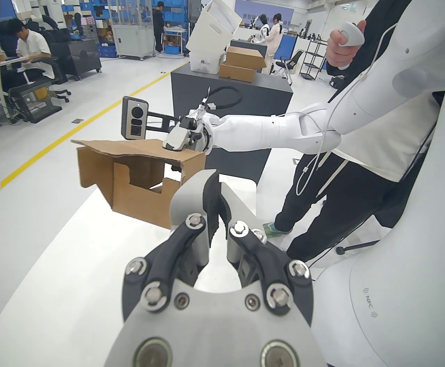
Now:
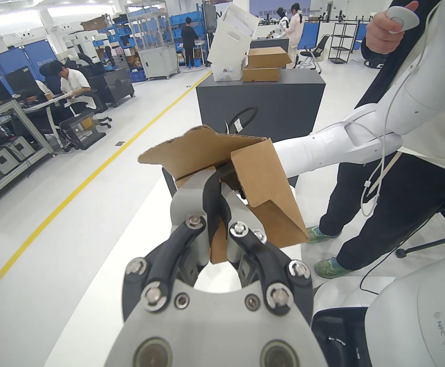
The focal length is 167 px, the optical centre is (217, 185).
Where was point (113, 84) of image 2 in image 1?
[77, 55]
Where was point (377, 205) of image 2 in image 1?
[323, 206]
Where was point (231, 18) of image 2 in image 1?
[215, 11]
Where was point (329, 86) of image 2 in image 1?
[296, 96]
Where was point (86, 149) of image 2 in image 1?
[36, 123]
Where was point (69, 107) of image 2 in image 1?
[22, 72]
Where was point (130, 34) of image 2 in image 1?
[106, 6]
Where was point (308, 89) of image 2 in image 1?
[277, 96]
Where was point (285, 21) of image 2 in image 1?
[266, 28]
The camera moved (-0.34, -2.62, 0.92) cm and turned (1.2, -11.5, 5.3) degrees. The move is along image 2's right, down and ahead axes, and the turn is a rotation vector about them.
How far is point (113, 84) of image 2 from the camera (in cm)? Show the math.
Same point in image 1: (77, 55)
Lens distortion: too large to triangulate
Depth by eye ≈ 359.1 cm
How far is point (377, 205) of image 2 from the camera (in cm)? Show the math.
Same point in image 1: (323, 206)
Lens distortion: too large to triangulate
Depth by eye ≈ 61.9 cm
